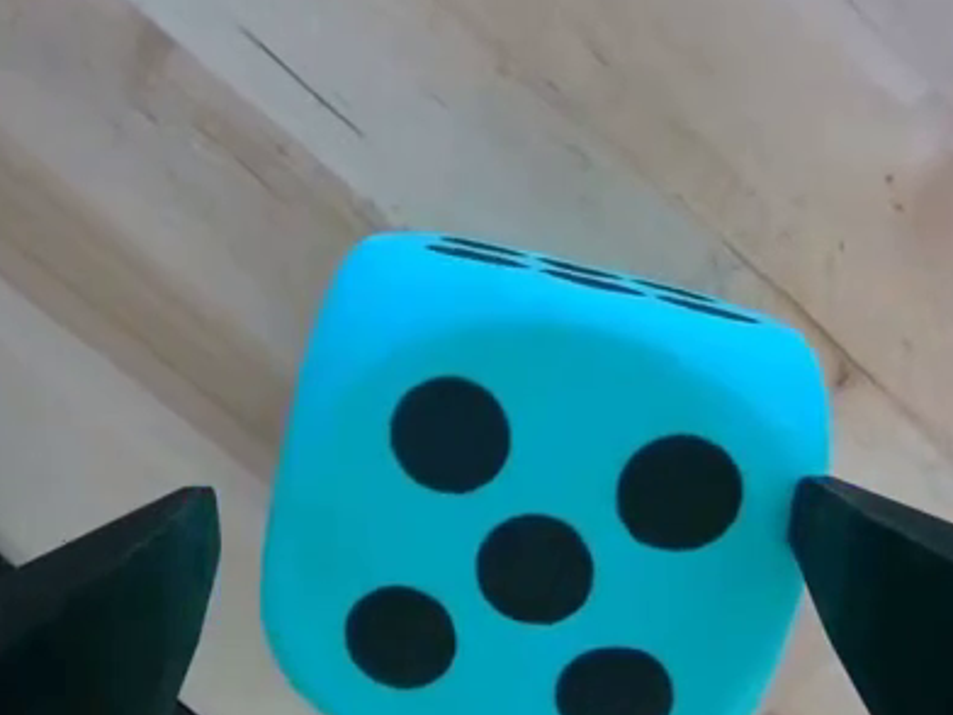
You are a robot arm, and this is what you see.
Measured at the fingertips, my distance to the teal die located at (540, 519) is 7 mm.
